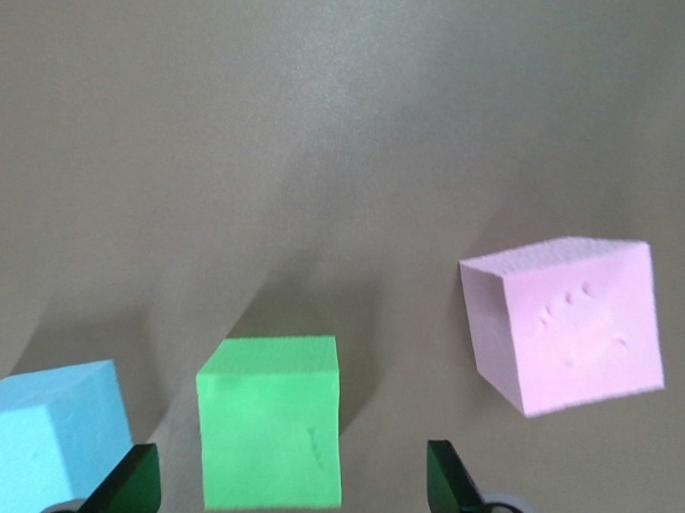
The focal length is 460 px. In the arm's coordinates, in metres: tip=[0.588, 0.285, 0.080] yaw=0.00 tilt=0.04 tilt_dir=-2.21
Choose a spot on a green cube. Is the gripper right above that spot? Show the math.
Green cube: at (268, 422)
Going straight down, the gripper lands at: (298, 420)
Gap right in the image: about -0.012 m
Gap up in the image: about -0.001 m
Image right, in the arm's axes = (cos(yaw), sin(yaw)) = (cos(0.00), sin(0.00)) = (1.000, 0.000)
Image up, in the arm's axes = (-sin(yaw), cos(yaw)) = (0.000, 1.000)
Move = gap right * image right + gap up * image up = -0.012 * (1.000, 0.000) + (-0.001) * (0.000, 1.000) = (-0.012, -0.001) m
Target = tip + move = (0.588, 0.285) + (-0.012, -0.001) = (0.576, 0.284) m
Distance to move = sqrt((-0.012)^2 + (-0.001)^2) = 0.012 m
Lined up (within 0.02 m)? 0.012 < 0.02, so yes
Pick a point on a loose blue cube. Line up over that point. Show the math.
Loose blue cube: at (28, 440)
Going straight down, the gripper lands at: (298, 420)
Gap right in the image: about -0.114 m
Gap up in the image: about -0.009 m
Image right, in the arm's axes = (cos(yaw), sin(yaw)) = (cos(0.00), sin(0.00)) = (1.000, 0.000)
Image up, in the arm's axes = (-sin(yaw), cos(yaw)) = (0.000, 1.000)
Move = gap right * image right + gap up * image up = -0.114 * (1.000, 0.000) + (-0.009) * (0.000, 1.000) = (-0.114, -0.009) m
Target = tip + move = (0.588, 0.285) + (-0.114, -0.009) = (0.474, 0.276) m
Distance to move = sqrt((-0.114)^2 + (-0.009)^2) = 0.114 m
Lined up already (within 0.02 m)? 0.114 >= 0.02, so no
